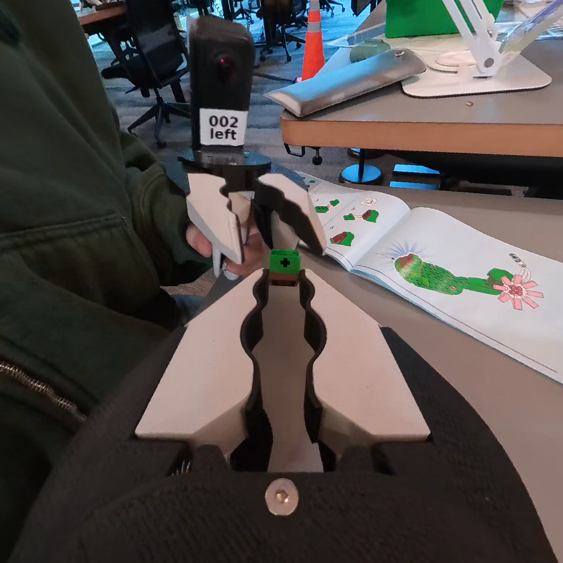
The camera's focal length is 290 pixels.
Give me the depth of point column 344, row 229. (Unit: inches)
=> about 13.0 in
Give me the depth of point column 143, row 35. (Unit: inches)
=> about 79.3 in
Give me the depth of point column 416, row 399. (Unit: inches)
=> about 2.7 in
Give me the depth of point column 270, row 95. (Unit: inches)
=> about 16.5 in
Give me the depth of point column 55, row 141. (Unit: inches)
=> about 7.9 in
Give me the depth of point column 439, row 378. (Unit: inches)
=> about 3.0 in
